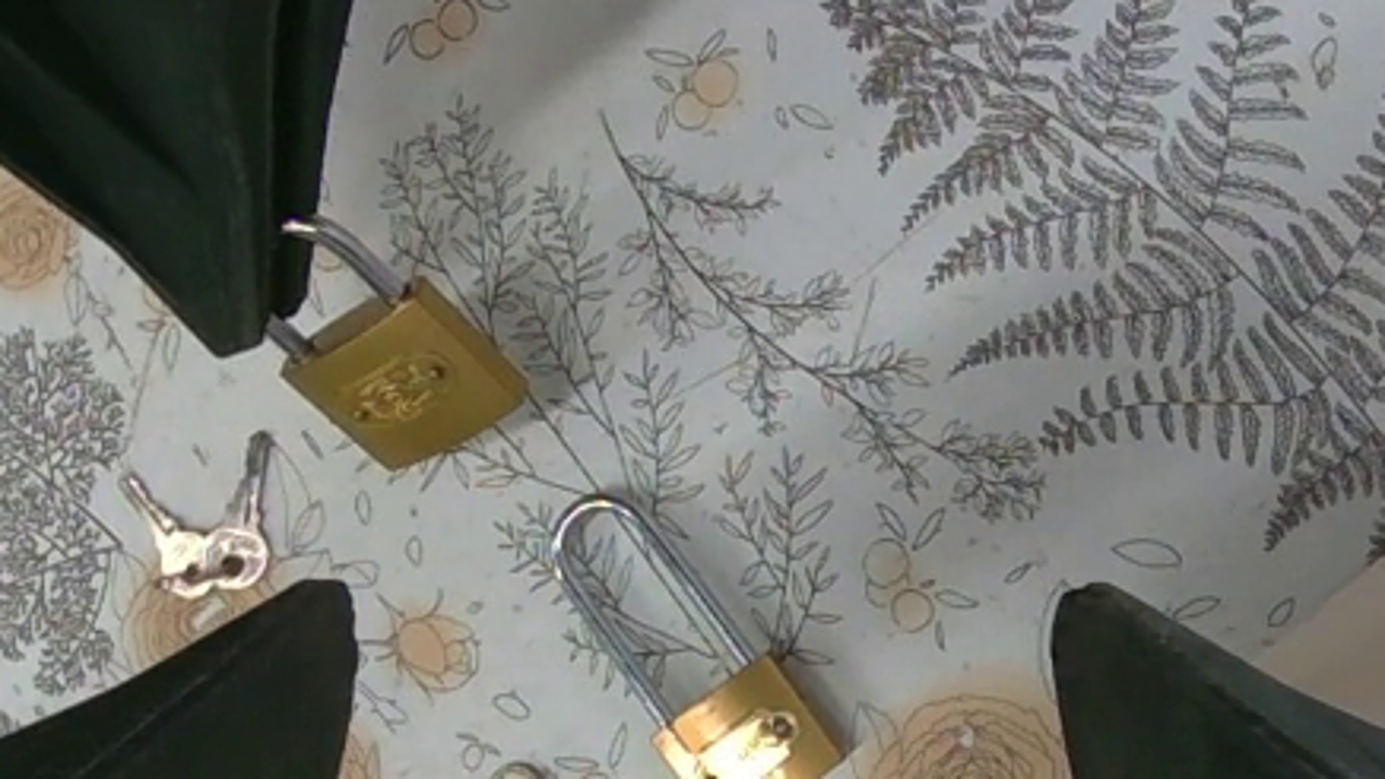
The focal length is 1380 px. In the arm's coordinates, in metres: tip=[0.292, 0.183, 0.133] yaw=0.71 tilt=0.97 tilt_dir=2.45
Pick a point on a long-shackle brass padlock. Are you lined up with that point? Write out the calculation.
Long-shackle brass padlock: at (749, 748)
Spot straight below the gripper: (863, 586)
Error right in the picture: about -0.020 m
Error up in the picture: about -0.031 m
Picture right, in the arm's axes = (cos(yaw), sin(yaw)) = (cos(0.71), sin(0.71)) = (0.758, 0.652)
Picture up, in the arm's axes = (-sin(yaw), cos(yaw)) = (-0.652, 0.758)
Move = error right * picture right + error up * picture up = -0.020 * (0.758, 0.652) + (-0.031) * (-0.652, 0.758) = (0.005, -0.037) m
Goal = tip + move = (0.292, 0.183) + (0.005, -0.037) = (0.297, 0.146) m
Length of the move = sqrt(0.005^2 + (-0.037)^2) = 0.037 m
Lined up (within 0.02 m)? 0.037 >= 0.02, so no
